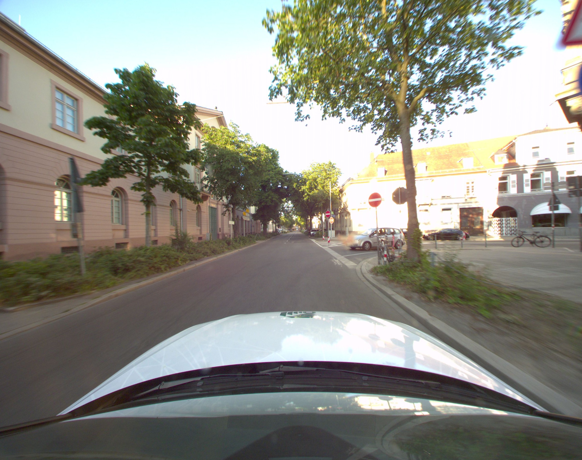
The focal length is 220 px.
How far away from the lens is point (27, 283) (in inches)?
191

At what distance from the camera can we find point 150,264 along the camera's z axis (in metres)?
7.76

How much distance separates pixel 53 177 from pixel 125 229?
510cm

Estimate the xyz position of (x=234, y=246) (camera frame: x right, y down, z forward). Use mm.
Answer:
(-4978, 1424, 17917)

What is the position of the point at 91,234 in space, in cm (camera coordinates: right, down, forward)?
(-1139, 32, 1216)

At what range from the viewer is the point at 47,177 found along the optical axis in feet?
33.2

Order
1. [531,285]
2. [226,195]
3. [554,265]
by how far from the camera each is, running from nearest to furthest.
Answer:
[531,285] → [554,265] → [226,195]

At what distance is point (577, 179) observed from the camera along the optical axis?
1017cm

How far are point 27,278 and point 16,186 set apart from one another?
6631 mm

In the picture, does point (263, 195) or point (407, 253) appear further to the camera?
point (263, 195)

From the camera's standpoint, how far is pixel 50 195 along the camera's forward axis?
10.2m

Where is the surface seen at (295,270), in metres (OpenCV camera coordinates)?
(0.01, 1.49, 7.97)

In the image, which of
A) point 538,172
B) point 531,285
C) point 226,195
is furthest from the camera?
point 538,172

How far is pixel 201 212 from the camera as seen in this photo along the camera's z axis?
25.0 metres

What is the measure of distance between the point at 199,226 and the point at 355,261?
809 inches

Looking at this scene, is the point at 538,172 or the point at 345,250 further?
the point at 538,172

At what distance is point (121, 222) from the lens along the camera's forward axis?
1473cm

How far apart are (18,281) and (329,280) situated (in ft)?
23.9

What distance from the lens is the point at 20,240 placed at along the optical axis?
9.08 m

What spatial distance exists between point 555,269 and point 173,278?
37.3 ft

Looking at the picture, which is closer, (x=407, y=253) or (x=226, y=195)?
(x=407, y=253)

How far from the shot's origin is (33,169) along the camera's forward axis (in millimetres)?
9584

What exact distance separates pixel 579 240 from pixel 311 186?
31.3m
